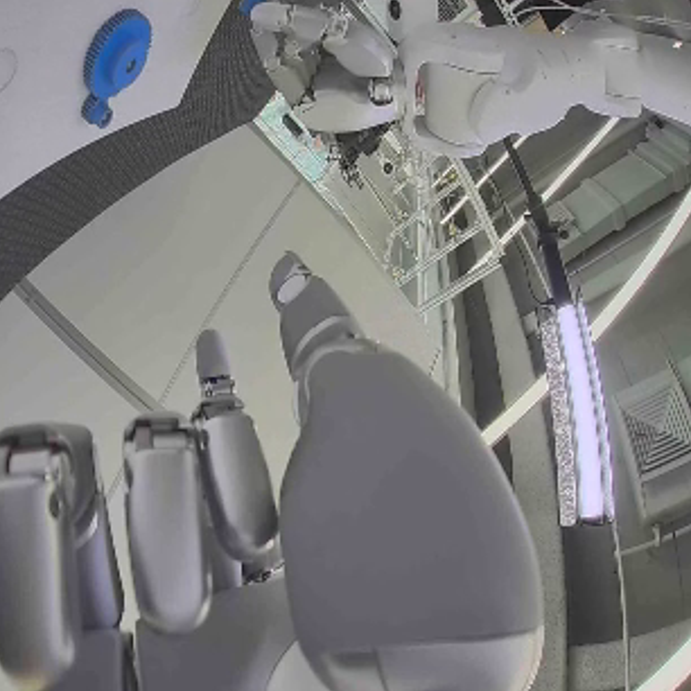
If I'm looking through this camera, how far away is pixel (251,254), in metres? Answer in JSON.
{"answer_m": 1.14}
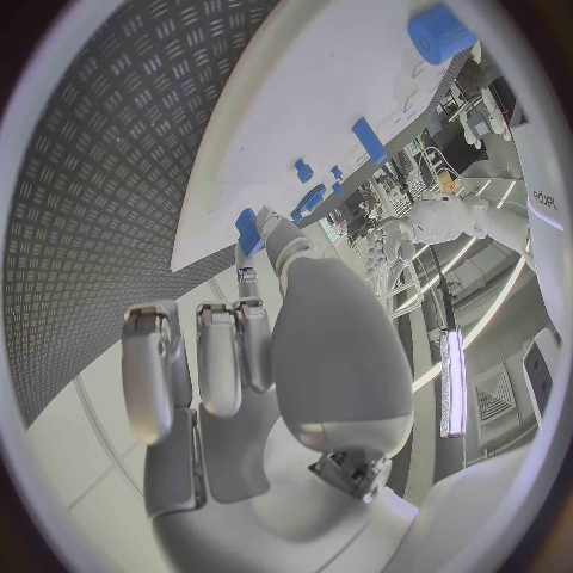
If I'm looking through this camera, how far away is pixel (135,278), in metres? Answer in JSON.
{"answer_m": 0.12}
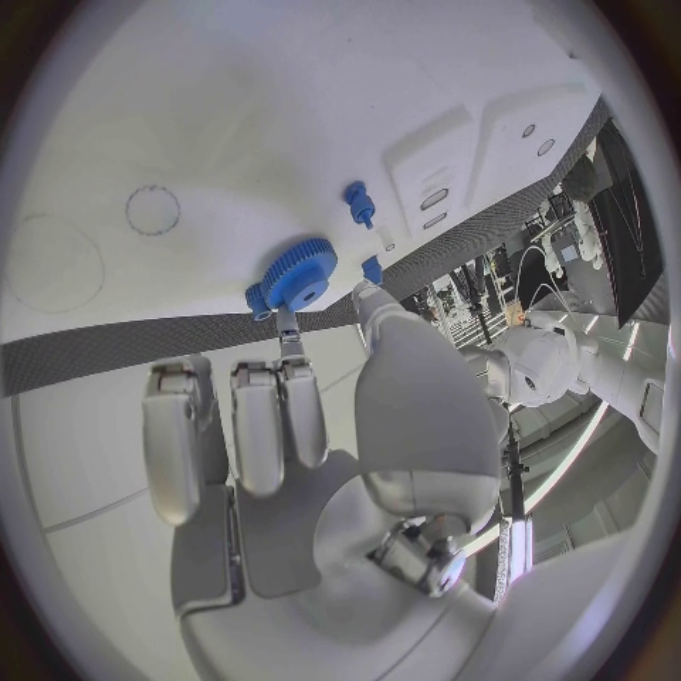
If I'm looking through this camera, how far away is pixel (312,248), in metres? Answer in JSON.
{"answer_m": 0.13}
